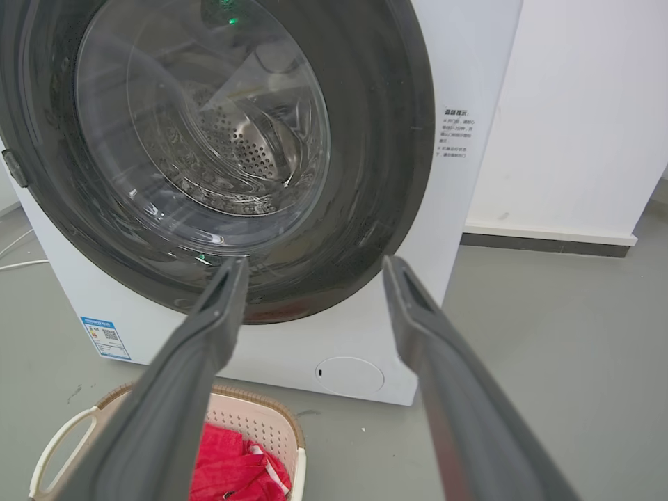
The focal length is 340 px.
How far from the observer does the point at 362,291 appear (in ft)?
1.603

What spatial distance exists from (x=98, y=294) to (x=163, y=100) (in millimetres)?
366

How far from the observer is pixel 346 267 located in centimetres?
41.9

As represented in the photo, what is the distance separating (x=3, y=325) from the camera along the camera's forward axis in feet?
2.557

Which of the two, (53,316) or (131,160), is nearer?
(131,160)

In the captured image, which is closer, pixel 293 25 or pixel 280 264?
pixel 293 25

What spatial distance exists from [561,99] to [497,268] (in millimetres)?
460

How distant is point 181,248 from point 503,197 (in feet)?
2.991

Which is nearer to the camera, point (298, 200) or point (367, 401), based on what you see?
point (298, 200)

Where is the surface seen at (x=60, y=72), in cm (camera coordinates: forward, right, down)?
(35.4, -30.7, -20.1)

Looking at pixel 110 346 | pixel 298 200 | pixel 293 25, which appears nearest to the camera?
pixel 293 25

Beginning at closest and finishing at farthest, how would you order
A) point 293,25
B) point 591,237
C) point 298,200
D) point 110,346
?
point 293,25 < point 298,200 < point 110,346 < point 591,237

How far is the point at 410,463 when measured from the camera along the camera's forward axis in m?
0.567

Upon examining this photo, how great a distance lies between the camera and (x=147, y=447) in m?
0.062

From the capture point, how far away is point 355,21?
0.926 ft

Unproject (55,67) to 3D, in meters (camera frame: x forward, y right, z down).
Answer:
(0.350, -0.310, -0.204)

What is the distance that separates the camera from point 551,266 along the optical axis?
1030 mm

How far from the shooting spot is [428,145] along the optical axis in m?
0.322

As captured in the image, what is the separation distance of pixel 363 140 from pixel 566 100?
79.9cm

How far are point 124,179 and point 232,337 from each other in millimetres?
449

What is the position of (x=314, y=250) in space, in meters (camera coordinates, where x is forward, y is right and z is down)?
(0.424, -0.025, 0.000)

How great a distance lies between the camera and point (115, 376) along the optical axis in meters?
0.677

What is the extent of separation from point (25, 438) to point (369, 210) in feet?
2.377
